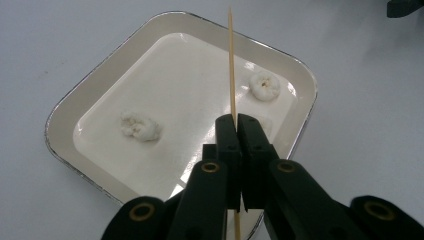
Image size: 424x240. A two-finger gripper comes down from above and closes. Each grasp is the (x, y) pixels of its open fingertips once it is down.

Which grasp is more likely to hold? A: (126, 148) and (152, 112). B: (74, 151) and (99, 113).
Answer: A

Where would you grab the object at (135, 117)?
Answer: [[126, 153], [154, 108]]

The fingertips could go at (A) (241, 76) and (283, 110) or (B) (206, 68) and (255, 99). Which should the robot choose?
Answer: A

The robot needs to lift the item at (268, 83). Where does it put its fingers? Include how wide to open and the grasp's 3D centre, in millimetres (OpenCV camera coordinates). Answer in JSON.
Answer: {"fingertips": [[240, 73], [286, 111]], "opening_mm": 49, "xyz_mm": [40, -23, 172]}

